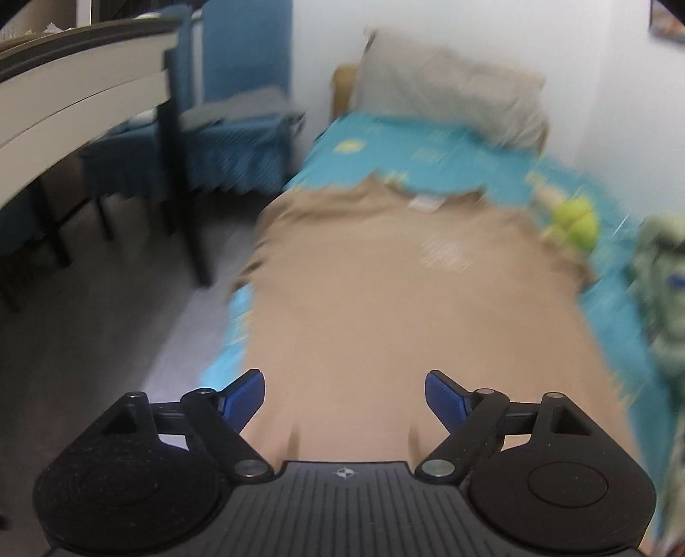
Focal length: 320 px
[INFO] camera-nearest of the surface at (380, 547) and the surface at (204, 182): surface at (380, 547)
[INFO] closer one (the surface at (502, 318), the surface at (152, 91)): surface at (502, 318)
[INFO] the surface at (137, 348) camera range (cm): 77.4
[INFO] camera-to-surface at (565, 232) distance (cm): 52.8
[INFO] estimated depth of the surface at (433, 251) (cm): 47.2
[INFO] estimated 3D distance, the surface at (380, 547) to the surface at (502, 318) (cm): 40.2
[INFO] line length the surface at (565, 232) to the surface at (433, 251) (cm): 32.4
